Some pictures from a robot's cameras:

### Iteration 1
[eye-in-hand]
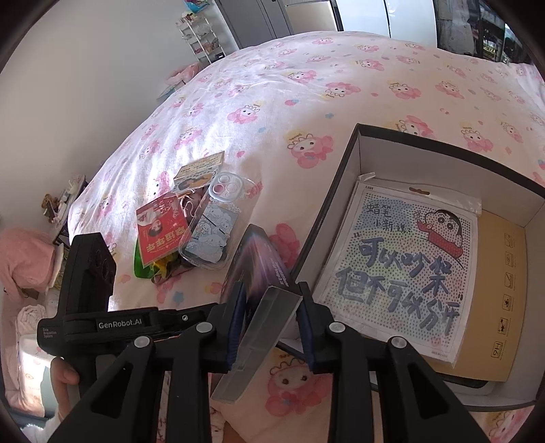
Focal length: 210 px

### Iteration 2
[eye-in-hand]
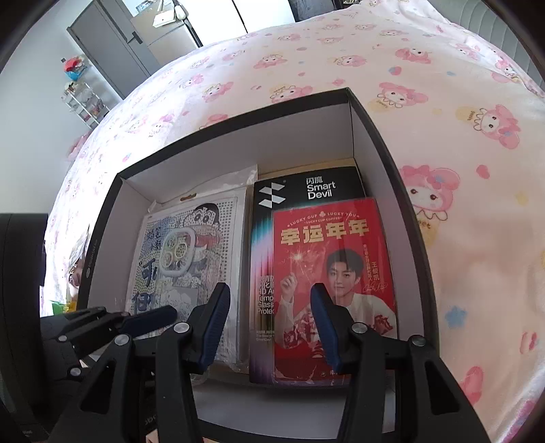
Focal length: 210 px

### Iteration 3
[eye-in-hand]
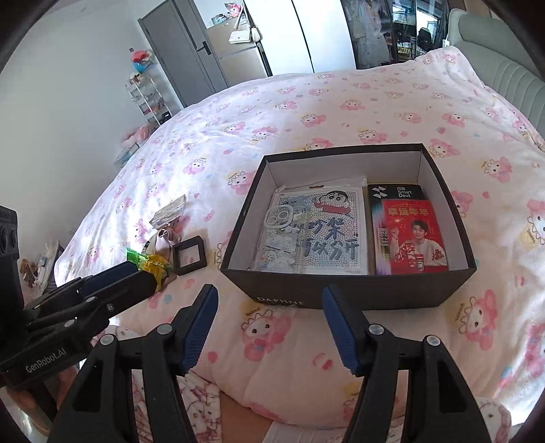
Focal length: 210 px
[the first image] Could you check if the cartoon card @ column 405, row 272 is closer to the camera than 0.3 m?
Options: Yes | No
Yes
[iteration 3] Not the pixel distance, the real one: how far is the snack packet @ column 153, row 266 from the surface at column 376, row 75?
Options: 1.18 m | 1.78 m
1.18 m
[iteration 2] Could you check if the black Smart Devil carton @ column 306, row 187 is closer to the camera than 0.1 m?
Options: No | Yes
No
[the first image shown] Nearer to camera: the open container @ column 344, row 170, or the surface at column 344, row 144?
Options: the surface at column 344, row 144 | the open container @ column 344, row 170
the open container @ column 344, row 170
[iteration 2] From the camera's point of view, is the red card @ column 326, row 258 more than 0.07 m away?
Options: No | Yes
Yes
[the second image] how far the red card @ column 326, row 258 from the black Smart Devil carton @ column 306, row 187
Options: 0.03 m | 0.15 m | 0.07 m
0.07 m
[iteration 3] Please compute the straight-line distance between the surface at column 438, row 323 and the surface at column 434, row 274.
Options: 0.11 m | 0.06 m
0.11 m
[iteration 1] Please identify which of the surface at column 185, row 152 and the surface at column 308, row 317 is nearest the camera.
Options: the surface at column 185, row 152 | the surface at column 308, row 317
the surface at column 308, row 317
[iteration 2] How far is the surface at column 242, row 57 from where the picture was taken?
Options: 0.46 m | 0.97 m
0.46 m
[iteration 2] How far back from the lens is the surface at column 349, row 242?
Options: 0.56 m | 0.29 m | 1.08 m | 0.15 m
0.15 m
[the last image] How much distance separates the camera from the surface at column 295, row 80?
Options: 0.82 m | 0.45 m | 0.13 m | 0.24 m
0.82 m
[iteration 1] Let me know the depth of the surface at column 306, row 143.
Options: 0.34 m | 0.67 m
0.34 m
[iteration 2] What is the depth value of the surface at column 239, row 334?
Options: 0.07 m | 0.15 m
0.15 m
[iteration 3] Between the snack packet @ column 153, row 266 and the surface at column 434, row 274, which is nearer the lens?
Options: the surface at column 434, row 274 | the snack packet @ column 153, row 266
the surface at column 434, row 274
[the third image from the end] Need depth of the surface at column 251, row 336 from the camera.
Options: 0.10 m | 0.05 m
0.10 m
